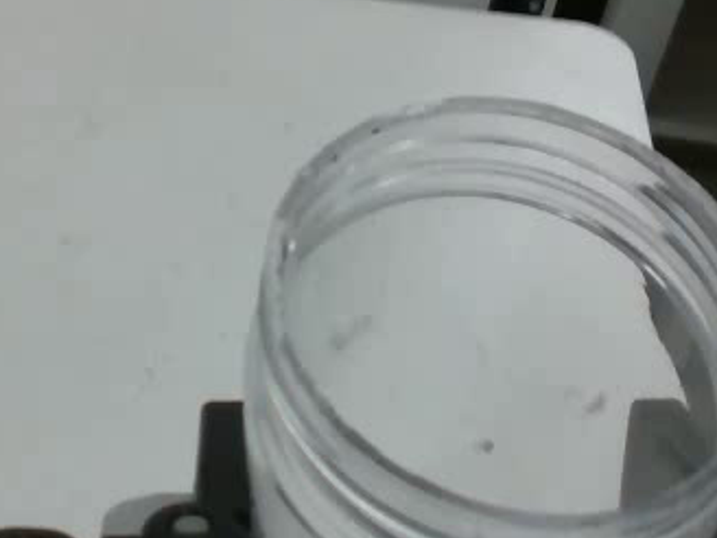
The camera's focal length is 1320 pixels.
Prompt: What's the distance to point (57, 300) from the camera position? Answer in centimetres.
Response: Approximately 52.4 cm

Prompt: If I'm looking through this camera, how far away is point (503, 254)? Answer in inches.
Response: Approximately 7.7 in

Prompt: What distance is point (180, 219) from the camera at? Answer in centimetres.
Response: Approximately 56.9 cm

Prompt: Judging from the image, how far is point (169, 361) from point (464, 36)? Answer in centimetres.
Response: Approximately 27.5 cm

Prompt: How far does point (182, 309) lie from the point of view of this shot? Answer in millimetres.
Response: Approximately 530 mm

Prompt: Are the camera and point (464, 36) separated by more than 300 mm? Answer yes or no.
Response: Yes

